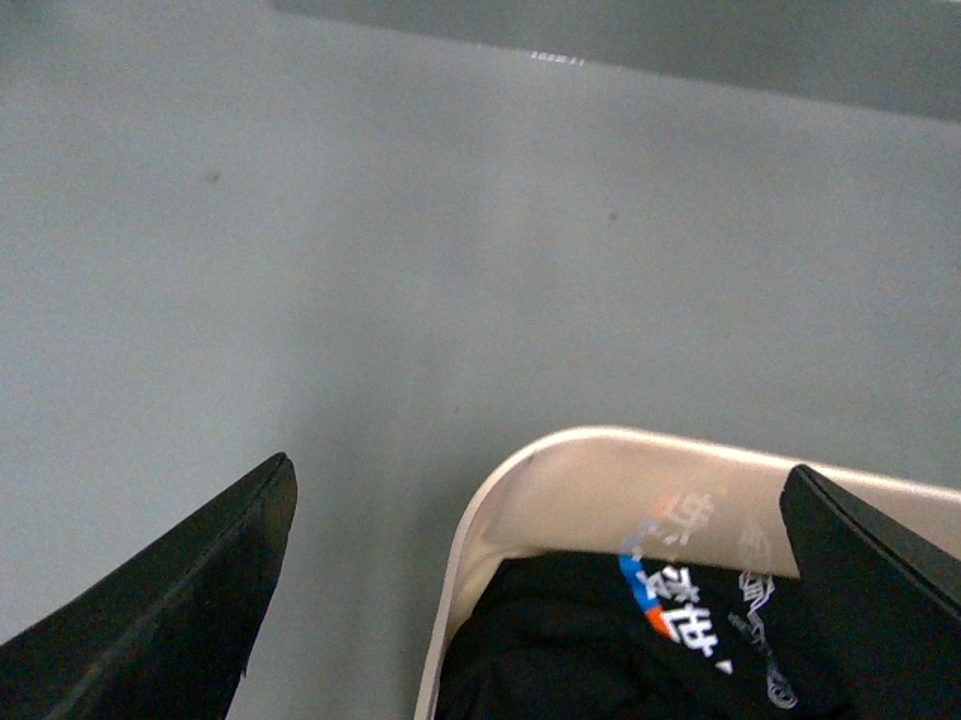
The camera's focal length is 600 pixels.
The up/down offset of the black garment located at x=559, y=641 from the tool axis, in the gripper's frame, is 22.8 centimetres down.
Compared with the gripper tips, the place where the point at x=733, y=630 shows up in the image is lower.
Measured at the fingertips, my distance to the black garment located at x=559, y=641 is 26.5 centimetres.
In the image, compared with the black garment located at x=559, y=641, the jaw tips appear higher.
